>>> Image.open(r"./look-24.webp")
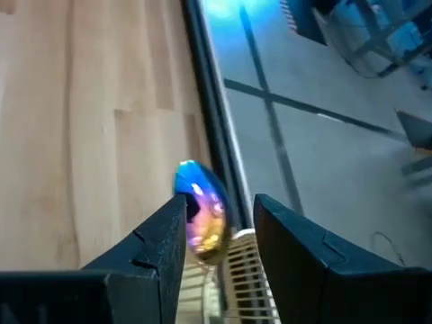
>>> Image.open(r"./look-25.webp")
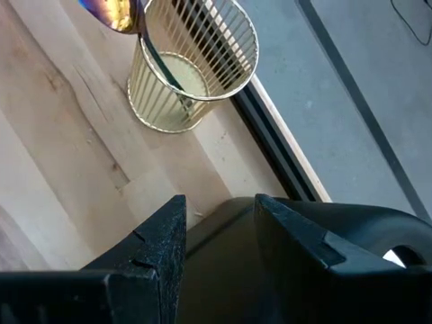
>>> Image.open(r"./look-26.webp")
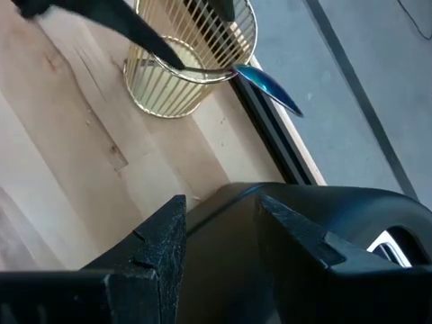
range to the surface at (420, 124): 160 centimetres
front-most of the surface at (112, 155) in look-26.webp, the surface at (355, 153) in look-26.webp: The surface at (112, 155) in look-26.webp
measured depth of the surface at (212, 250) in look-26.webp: 17 centimetres
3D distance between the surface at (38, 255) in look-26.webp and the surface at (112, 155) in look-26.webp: 10 centimetres
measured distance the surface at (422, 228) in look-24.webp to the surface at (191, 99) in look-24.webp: 253 centimetres
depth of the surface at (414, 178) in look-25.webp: 154 centimetres
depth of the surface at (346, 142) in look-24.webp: 220 centimetres
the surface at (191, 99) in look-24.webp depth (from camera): 33 centimetres
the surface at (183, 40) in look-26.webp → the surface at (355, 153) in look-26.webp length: 134 centimetres
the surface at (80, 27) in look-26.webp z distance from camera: 25 centimetres
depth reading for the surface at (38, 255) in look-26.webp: 22 centimetres
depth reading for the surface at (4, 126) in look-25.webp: 22 centimetres
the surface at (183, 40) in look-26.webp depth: 28 centimetres
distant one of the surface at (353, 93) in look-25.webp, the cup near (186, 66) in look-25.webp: The surface at (353, 93) in look-25.webp
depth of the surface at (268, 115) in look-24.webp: 184 centimetres
